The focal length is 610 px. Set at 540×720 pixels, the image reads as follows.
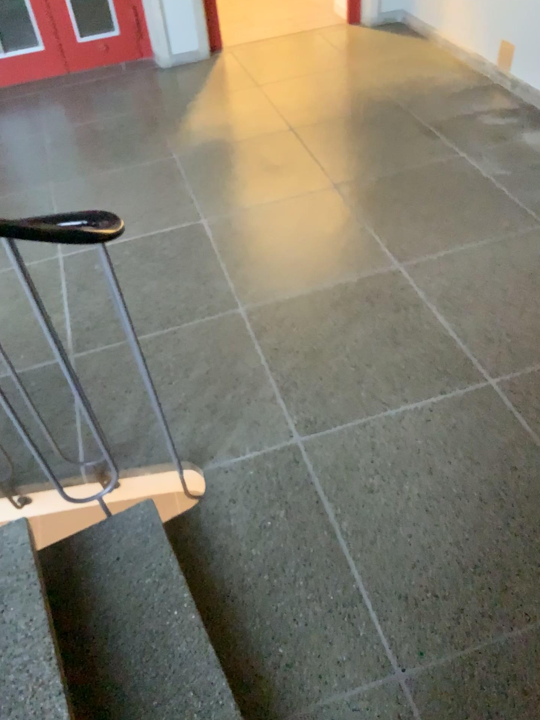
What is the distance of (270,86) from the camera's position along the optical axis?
396 centimetres

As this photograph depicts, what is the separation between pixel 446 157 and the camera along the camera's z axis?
310 cm

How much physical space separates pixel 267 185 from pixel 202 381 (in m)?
1.33

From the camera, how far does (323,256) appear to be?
102 inches

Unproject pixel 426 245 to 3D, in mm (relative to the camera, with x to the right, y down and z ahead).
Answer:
(664, -487, 2584)

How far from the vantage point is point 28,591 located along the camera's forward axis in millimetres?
1344

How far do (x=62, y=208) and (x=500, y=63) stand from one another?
2.61 meters

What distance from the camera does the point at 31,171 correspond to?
3.41m

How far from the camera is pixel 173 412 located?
210 cm

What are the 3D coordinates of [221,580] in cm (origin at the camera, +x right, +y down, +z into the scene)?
(-13, 59, 164)

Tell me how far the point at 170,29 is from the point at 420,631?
4.13 meters

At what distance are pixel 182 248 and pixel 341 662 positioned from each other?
1.85 metres

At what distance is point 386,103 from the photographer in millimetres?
3606

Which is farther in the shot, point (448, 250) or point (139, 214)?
point (139, 214)

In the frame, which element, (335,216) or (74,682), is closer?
(74,682)

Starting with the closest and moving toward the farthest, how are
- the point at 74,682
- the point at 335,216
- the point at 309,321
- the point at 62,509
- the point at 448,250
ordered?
the point at 74,682 → the point at 62,509 → the point at 309,321 → the point at 448,250 → the point at 335,216

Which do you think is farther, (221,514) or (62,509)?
(62,509)

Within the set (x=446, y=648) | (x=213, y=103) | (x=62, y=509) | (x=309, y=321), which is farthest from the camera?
(x=213, y=103)

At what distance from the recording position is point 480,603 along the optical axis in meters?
1.53

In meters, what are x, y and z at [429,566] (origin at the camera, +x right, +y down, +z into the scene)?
(0.42, 0.54, 1.61)

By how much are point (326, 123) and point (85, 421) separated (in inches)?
94.3

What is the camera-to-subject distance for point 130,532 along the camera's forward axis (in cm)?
161

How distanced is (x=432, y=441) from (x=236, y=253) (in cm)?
124
